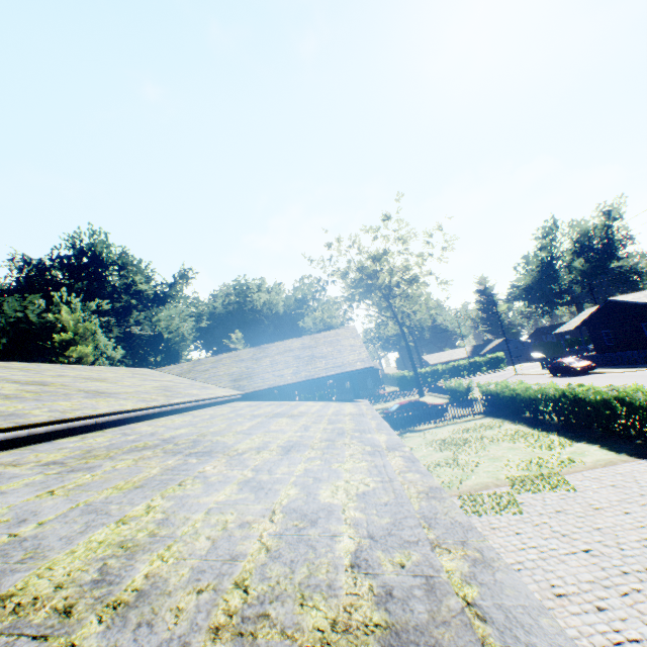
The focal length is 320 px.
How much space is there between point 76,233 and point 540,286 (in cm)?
9252

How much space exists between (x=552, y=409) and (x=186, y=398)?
1676 cm

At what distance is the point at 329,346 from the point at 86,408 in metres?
9.79

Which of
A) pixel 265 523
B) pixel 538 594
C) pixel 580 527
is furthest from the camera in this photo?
pixel 580 527

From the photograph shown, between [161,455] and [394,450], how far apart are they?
7.26 ft

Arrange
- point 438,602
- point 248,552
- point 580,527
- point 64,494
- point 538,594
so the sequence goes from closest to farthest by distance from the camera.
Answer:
point 438,602
point 248,552
point 64,494
point 538,594
point 580,527

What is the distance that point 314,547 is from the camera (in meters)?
1.36

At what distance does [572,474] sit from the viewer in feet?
32.7

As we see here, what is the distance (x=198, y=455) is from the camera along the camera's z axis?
3.01m

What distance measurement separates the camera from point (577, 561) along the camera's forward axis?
6.19 m

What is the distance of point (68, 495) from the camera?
1982 millimetres

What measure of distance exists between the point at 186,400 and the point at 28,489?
188 inches

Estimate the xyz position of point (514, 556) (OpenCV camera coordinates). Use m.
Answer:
(3.96, 4.84, 6.72)

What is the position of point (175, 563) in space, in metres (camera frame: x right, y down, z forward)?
(-0.57, 0.92, 1.25)

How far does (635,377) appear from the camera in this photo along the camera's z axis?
77.9ft

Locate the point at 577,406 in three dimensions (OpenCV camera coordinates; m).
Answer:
(11.14, 3.66, 14.18)

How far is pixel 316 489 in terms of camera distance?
2059 millimetres

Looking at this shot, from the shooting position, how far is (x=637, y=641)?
4426mm

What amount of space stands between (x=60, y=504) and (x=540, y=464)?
43.9ft

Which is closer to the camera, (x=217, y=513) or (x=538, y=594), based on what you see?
(x=217, y=513)

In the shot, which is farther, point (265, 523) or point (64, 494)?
point (64, 494)

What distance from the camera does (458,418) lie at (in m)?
21.9

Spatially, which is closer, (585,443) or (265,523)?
(265,523)
